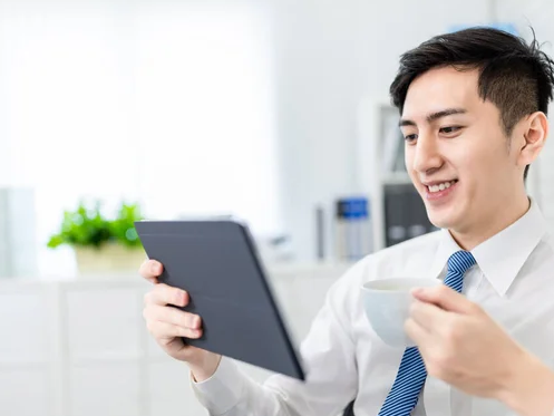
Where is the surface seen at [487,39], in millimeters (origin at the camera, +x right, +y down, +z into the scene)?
(375, -299, 1169)

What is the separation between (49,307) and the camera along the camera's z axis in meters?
2.68

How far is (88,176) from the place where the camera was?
308cm

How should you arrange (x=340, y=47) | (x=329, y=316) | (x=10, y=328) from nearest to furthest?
(x=329, y=316), (x=10, y=328), (x=340, y=47)

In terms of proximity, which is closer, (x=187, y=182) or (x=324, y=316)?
(x=324, y=316)

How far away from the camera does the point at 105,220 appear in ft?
8.97

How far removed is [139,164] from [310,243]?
2.90 feet

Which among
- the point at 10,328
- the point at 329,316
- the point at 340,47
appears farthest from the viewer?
the point at 340,47

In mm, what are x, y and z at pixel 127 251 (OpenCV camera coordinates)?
(-621, 181, 2766)

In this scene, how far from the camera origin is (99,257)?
275 cm

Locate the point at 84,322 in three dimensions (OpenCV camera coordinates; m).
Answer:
(-0.78, 0.46, 2.69)

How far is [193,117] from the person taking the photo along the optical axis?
3.13m

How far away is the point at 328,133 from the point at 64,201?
4.17 feet

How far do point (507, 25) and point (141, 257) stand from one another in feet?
5.82

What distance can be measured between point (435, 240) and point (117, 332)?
5.67 ft

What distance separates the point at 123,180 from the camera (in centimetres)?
309

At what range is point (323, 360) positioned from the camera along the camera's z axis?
4.37 ft

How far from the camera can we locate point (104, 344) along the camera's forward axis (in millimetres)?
2699

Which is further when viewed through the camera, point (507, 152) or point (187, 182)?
point (187, 182)

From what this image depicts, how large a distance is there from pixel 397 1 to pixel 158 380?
81.3 inches

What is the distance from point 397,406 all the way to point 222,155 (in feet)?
7.07

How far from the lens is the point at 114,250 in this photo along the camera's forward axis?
2758 millimetres

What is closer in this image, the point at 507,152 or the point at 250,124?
the point at 507,152
